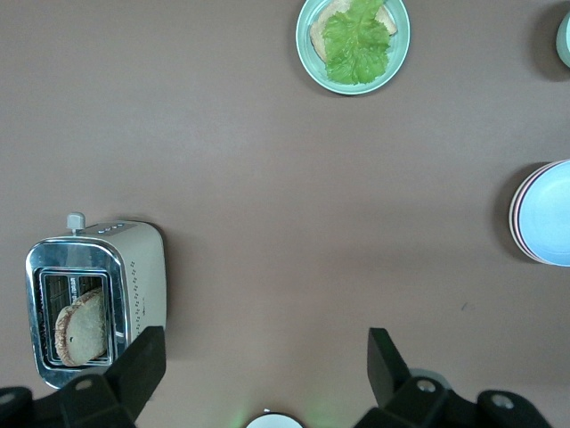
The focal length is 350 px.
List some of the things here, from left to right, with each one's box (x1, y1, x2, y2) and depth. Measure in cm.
- silver toaster: [26, 213, 167, 389], 53.1 cm
- bread slice: [54, 288, 107, 366], 50.1 cm
- light blue bowl: [296, 0, 411, 95], 60.1 cm
- bread slice: [310, 0, 397, 62], 59.0 cm
- green lettuce leaf: [322, 0, 390, 84], 59.3 cm
- turquoise plate: [518, 160, 570, 267], 63.7 cm

